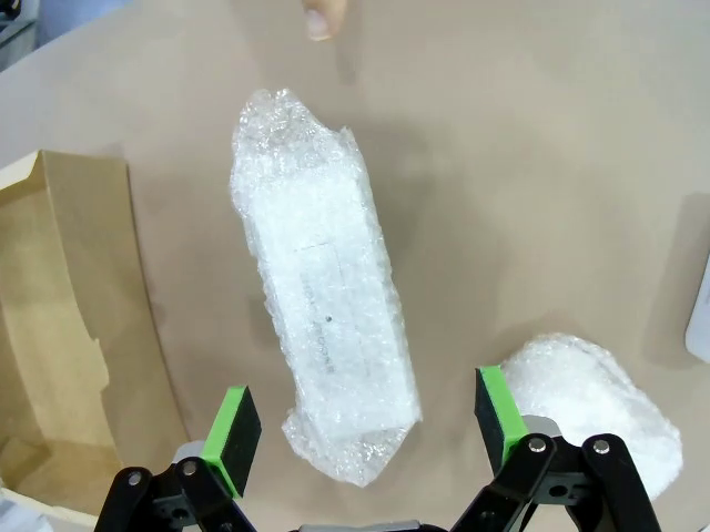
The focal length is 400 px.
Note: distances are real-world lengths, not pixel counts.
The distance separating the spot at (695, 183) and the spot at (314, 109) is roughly 29 cm.
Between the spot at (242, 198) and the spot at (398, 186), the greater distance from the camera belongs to the spot at (398, 186).
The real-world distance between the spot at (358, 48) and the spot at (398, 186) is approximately 9 cm.
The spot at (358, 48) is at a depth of 23 cm.
